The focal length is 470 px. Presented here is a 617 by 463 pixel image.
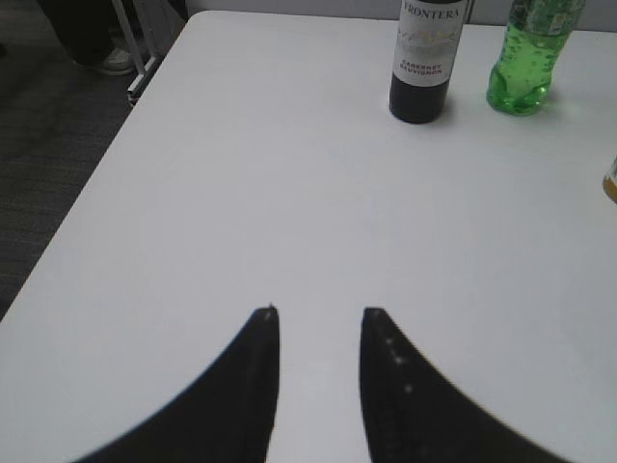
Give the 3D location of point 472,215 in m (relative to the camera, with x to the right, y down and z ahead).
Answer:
(0.151, -0.002, 0.443)

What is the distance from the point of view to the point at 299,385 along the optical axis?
1.144ft

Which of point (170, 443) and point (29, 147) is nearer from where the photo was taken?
point (170, 443)

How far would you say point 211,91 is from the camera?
23.39 inches

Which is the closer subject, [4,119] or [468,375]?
[468,375]

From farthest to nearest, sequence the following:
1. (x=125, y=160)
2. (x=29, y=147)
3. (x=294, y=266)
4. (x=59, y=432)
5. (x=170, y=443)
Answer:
(x=29, y=147)
(x=125, y=160)
(x=294, y=266)
(x=59, y=432)
(x=170, y=443)

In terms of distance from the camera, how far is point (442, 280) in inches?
15.73

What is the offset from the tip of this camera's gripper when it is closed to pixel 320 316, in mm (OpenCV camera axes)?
(6, 48, 264)

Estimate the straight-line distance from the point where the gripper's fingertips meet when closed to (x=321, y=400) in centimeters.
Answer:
24.2

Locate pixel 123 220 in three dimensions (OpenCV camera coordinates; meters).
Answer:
(-0.182, 0.002, 0.462)

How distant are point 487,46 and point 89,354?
577 millimetres

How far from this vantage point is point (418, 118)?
52.5 centimetres

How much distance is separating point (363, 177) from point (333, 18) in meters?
0.325

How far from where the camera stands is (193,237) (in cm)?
44.4

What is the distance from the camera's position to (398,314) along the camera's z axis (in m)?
0.381

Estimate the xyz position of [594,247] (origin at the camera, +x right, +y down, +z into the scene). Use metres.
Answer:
(0.245, 0.025, 0.412)

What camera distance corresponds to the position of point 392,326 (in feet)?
0.350

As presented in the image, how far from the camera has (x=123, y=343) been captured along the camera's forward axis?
0.377m

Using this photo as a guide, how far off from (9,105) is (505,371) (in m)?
1.913

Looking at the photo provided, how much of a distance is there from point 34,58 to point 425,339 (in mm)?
2091

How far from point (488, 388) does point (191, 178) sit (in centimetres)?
33.7

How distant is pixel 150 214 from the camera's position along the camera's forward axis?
465 millimetres

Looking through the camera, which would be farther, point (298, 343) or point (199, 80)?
point (199, 80)

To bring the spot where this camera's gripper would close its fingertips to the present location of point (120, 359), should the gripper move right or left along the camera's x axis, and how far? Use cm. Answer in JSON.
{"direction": "left", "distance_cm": 15.0}

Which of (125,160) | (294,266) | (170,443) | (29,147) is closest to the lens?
(170,443)

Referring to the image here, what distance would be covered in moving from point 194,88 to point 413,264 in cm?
36.6

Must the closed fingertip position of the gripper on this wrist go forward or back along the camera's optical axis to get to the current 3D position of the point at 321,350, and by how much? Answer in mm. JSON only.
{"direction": "forward", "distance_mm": 245}
